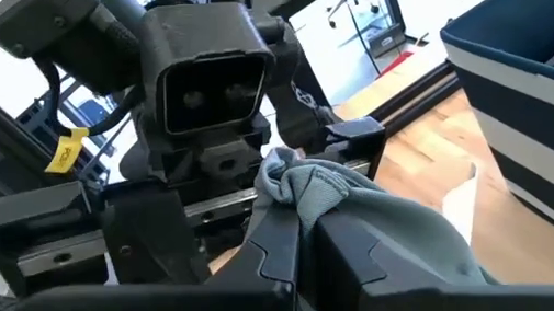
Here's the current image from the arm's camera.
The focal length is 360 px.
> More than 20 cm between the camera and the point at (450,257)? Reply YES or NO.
NO
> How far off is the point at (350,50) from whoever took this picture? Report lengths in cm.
roughly 286.9 cm
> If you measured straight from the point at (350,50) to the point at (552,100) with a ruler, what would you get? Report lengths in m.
roughly 2.733 m
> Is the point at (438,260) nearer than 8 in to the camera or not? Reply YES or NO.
YES
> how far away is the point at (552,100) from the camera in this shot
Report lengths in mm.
roughly 284 mm
